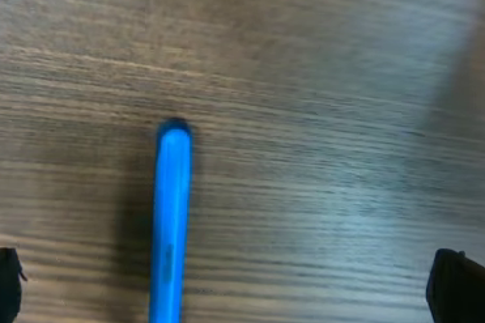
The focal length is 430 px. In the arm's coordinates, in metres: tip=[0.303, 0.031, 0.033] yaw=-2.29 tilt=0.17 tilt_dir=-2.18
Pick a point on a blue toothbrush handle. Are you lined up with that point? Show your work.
Blue toothbrush handle: pixel (171, 186)
Where the gripper would land: (200, 163)
Error right in the image ≈ -0.010 m
Error up in the image ≈ -0.001 m
Image right, in the arm's axes = (cos(yaw), sin(yaw)) = (cos(-2.29), sin(-2.29)) = (-0.659, -0.752)
Image up, in the arm's axes = (-sin(yaw), cos(yaw)) = (0.752, -0.659)
Move = error right * image right + error up * image up = -0.010 * (-0.659, -0.752) + (-0.001) * (0.752, -0.659) = (0.006, 0.008) m
Target = tip + move = (0.303, 0.031) + (0.006, 0.008) = (0.309, 0.039) m
Distance to move = sqrt(0.006^2 + 0.008^2) = 0.010 m
Lined up (within 0.02 m)? 0.010 < 0.02, so yes
